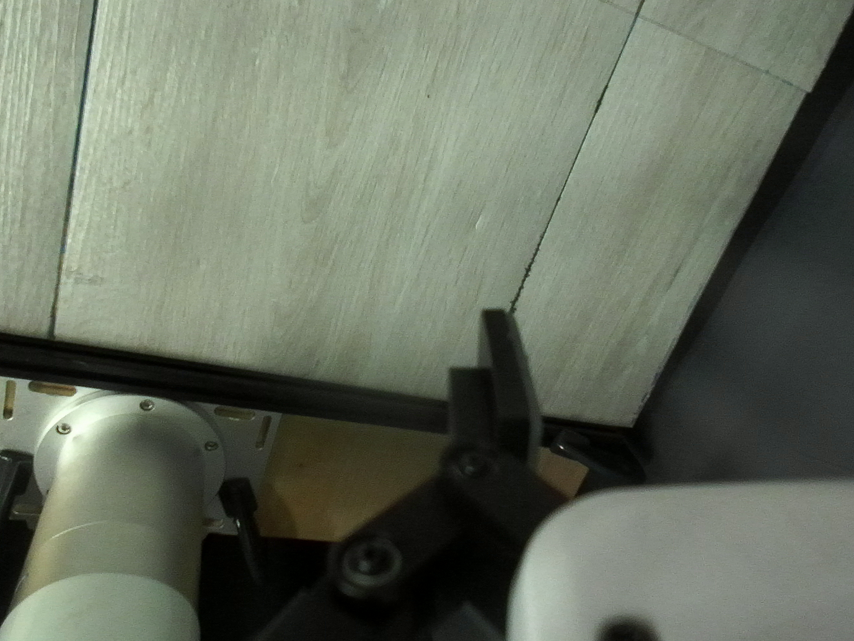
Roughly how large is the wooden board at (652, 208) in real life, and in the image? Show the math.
Real size: about 29.4 cm
Edges: (561, 415), (721, 54)
Size in pixels = sqrt((721 - 561)^2 + (415 - 54)^2) = 395 px
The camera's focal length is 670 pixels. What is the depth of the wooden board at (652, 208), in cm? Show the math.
Depth = focal length * real size / size in pixels = 670 * 29.4 / 395 = 49.9 cm
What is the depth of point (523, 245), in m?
0.479
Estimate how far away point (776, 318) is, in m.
0.524
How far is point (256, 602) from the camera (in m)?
0.517
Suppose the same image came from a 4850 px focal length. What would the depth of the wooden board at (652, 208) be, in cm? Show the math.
Depth = focal length * real size / size in pixels = 4850 * 29.4 / 395 = 361.0 cm
